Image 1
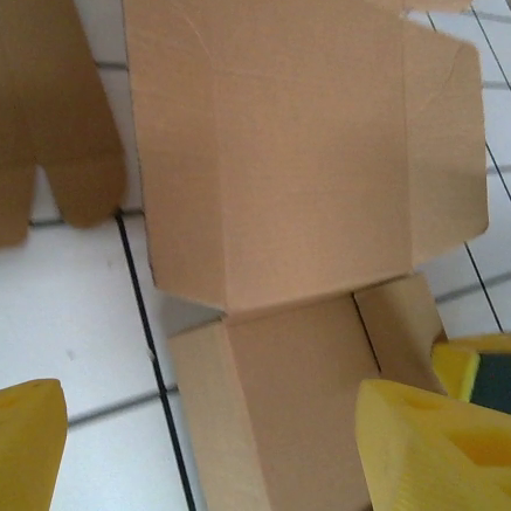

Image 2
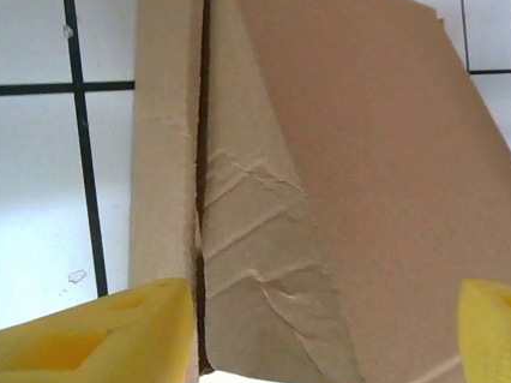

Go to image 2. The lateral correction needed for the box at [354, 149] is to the right.
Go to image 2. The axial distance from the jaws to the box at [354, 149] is 6.9 centimetres.
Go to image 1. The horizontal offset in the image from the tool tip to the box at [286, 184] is 3.7 centimetres to the right.
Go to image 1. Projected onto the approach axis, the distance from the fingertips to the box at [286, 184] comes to 13.4 centimetres.
